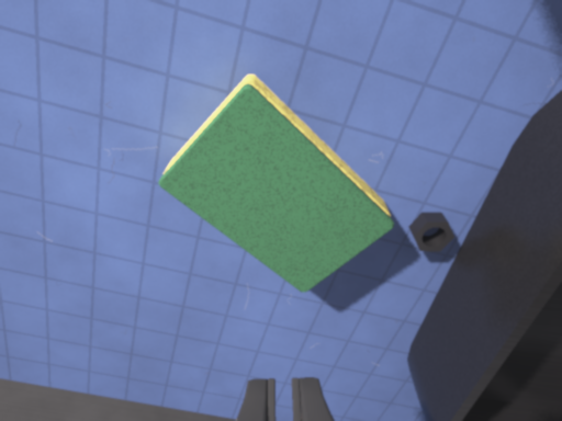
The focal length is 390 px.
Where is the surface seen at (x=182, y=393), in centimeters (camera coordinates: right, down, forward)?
(-7.6, 14.1, 29.9)

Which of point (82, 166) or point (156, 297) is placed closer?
point (82, 166)

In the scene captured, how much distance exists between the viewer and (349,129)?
0.189 metres

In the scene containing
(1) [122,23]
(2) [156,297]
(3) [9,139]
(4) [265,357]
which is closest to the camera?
(1) [122,23]

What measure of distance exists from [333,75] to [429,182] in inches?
3.02

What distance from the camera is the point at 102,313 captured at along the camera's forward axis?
0.255 m

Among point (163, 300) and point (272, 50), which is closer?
point (272, 50)

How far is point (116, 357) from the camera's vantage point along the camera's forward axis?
278mm

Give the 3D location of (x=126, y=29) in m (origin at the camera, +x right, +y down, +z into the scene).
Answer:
(-0.066, -0.078, 0.167)

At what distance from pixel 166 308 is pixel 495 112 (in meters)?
0.219

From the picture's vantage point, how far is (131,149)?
0.642 ft

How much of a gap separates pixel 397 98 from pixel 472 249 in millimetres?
95

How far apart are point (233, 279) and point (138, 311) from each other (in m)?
0.070

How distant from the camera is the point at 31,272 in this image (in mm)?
238

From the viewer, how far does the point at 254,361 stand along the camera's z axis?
27.8cm

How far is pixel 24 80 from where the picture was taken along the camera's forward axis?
17.9 centimetres

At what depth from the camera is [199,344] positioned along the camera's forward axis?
0.270 meters
